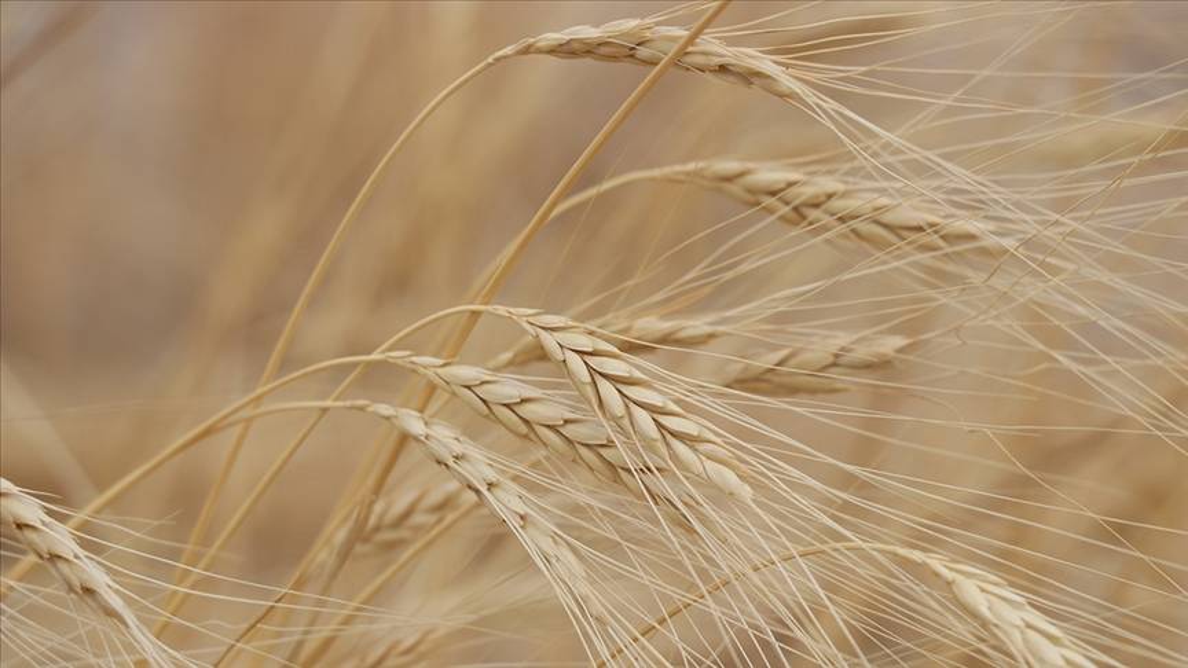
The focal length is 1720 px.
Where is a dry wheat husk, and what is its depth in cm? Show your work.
Location: (829, 204)
Edges: (648, 171), (1000, 248)
Size in pixels = sqrt((1000 - 648)^2 + (248 - 171)^2) = 360 px
True size: about 8.5 cm
Distance from the camera = focal length * true size / size in pixels = 1720 * 8.5 / 360 = 40.6 cm
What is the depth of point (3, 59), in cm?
47.4
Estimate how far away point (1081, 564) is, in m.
0.531
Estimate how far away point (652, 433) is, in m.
0.335
